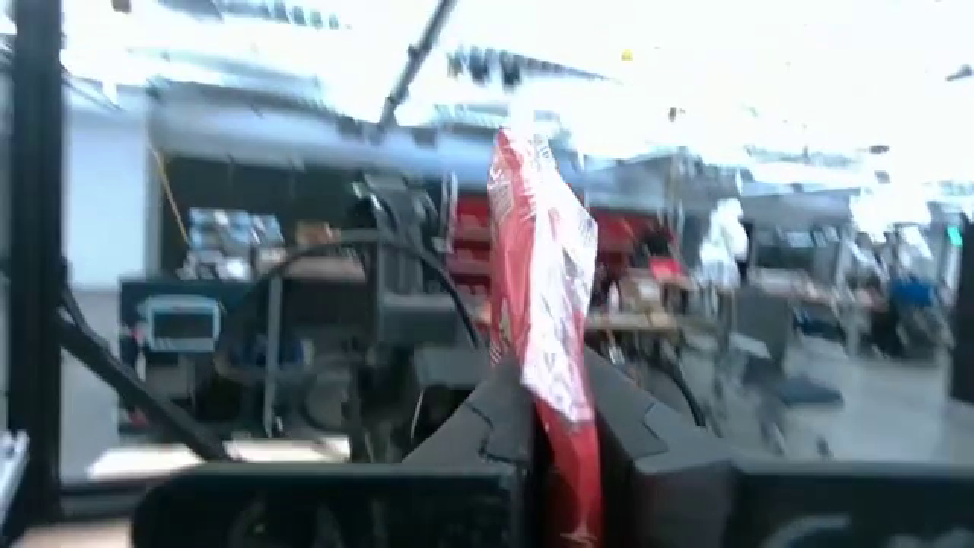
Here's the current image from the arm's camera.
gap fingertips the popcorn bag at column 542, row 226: 3.4 centimeters.
